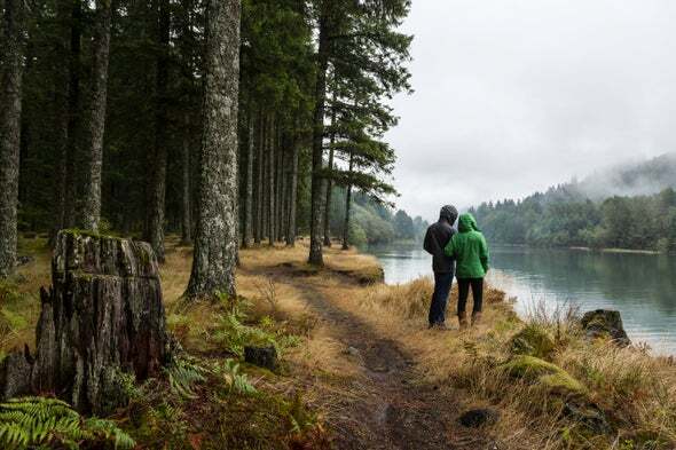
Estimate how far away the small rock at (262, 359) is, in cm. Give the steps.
Edge pixels: (243, 357), (278, 357)
Physical size ≈ 34.2 cm
Size in the image = 278 − 243 = 35 px
Focal length ≈ 440 px
Depth = focal length × physical size / size in the image = 440 × 34.2 / 35 = 429.9 cm
